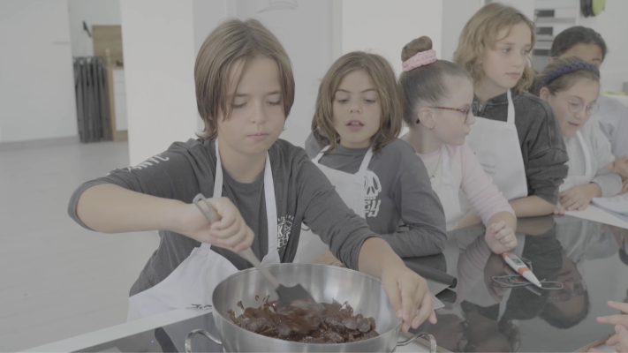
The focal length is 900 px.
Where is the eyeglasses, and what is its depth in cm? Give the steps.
Position in the image: (579, 106)
Endpoints: (552, 93), (596, 111)
Size in pixels = sqrt((596 - 552)^2 + (111 - 93)^2) = 48 px
Real size: about 13.7 cm
Distance = focal length * real size / size in pixels = 900 * 13.7 / 48 = 256.9 cm
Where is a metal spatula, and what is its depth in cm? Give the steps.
Position in the image: (255, 262)
Endpoints: (194, 199), (314, 301)
Size in pixels = sqrt((314 - 194)^2 + (301 - 199)^2) = 157 px
Real size: about 27.8 cm
Distance = focal length * real size / size in pixels = 900 * 27.8 / 157 = 159.4 cm
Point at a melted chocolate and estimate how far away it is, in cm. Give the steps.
Position in the image: (306, 321)
Endpoints: (229, 316), (374, 326)
Size in pixels = sqrt((374 - 229)^2 + (326 - 316)^2) = 145 px
Real size: about 25.0 cm
Distance = focal length * real size / size in pixels = 900 * 25.0 / 145 = 155.2 cm
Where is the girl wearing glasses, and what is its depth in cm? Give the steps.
Position in the image: (447, 140)
Endpoints: (410, 43), (496, 251)
Size in pixels = sqrt((496 - 410)^2 + (251 - 43)^2) = 225 px
Real size: about 56.5 cm
Distance = focal length * real size / size in pixels = 900 * 56.5 / 225 = 226.0 cm
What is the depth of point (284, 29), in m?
3.429
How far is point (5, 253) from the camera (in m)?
3.667
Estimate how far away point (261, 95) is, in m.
1.724
